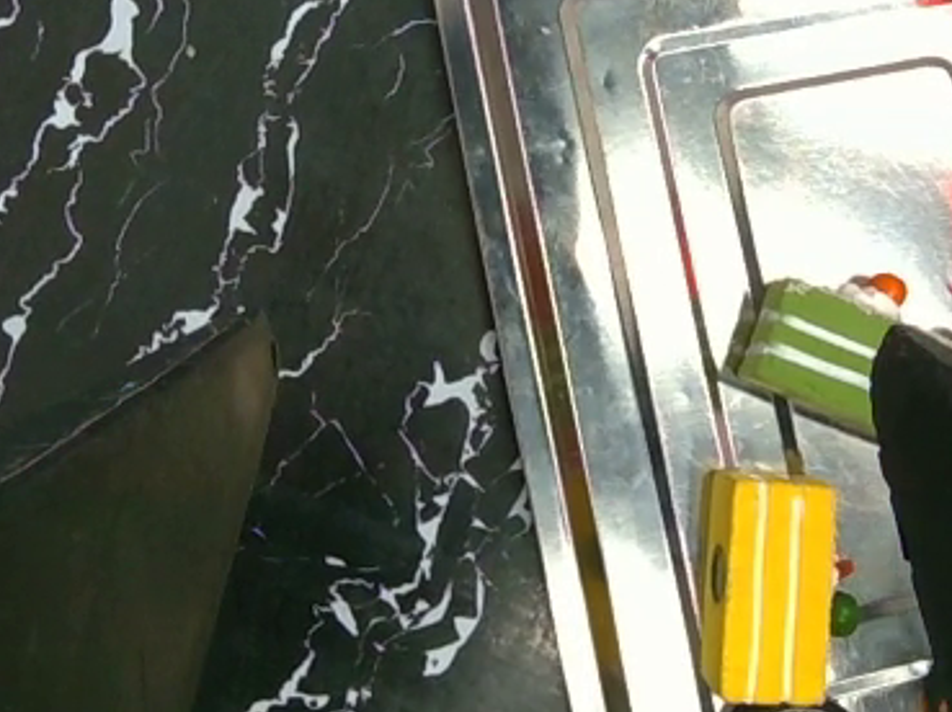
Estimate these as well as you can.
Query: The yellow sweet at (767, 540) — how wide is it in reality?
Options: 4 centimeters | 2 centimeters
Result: 4 centimeters
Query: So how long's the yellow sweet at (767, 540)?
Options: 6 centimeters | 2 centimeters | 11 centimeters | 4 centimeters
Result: 6 centimeters
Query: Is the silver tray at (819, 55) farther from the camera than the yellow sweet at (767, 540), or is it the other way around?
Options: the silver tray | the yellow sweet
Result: the silver tray
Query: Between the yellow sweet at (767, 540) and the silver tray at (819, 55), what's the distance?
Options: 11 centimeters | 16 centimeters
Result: 16 centimeters
